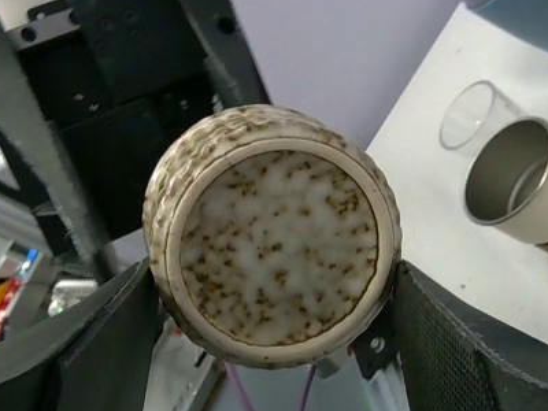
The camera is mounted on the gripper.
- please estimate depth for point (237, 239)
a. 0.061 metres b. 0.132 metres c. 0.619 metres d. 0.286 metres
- b
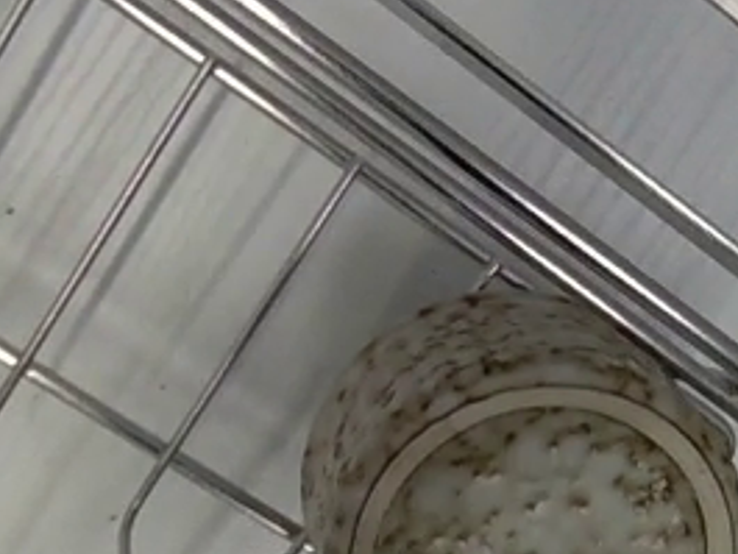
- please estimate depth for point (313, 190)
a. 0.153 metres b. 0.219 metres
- b
